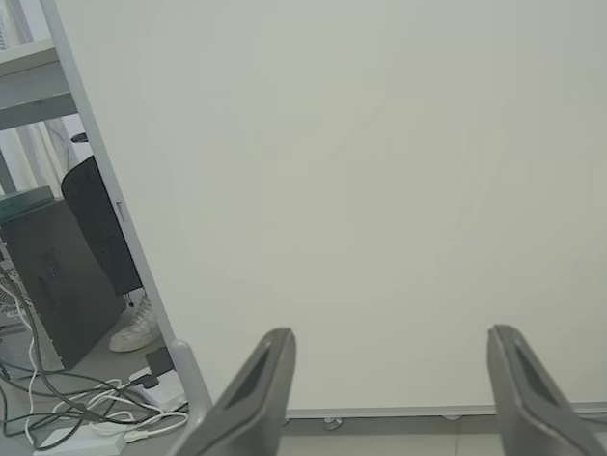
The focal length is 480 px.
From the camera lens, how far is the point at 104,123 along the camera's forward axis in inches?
30.45

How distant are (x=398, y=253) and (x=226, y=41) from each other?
0.375 metres

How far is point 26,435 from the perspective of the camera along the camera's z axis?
114.6 cm

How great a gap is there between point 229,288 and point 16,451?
2.270 ft

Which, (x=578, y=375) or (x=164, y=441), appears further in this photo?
(x=164, y=441)

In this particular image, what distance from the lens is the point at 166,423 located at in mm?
1052

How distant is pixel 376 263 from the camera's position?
28.02 inches

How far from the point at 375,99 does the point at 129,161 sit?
0.393 meters

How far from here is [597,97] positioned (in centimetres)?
54.5

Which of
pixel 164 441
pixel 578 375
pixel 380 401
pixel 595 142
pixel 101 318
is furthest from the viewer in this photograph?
pixel 101 318

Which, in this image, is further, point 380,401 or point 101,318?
point 101,318

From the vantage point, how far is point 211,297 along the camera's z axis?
2.706ft

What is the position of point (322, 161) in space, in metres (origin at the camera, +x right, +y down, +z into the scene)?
(0.028, -0.093, 0.686)

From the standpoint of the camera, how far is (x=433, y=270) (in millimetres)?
687

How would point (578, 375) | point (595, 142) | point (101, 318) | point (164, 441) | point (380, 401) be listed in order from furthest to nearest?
point (101, 318) > point (164, 441) > point (380, 401) > point (578, 375) > point (595, 142)

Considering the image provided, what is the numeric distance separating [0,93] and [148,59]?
16.22 inches

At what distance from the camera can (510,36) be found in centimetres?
55.8

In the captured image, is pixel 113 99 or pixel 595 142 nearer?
pixel 595 142

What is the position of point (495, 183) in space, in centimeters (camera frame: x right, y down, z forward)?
(26.0, -6.2, 61.8)

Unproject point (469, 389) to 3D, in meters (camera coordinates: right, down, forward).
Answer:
(0.271, 0.267, 0.735)

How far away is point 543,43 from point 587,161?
159 mm

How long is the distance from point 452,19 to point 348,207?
28.1 cm

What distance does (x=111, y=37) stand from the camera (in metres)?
0.725
